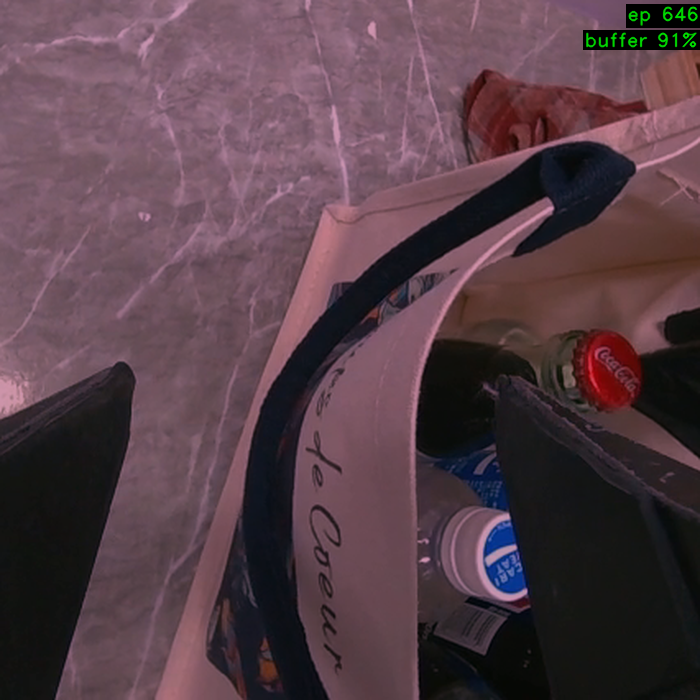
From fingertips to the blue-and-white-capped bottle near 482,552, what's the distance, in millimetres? 110 millimeters
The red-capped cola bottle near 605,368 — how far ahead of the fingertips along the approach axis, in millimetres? 38 millimeters
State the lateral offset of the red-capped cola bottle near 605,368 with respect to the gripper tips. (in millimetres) 93 millimeters to the right
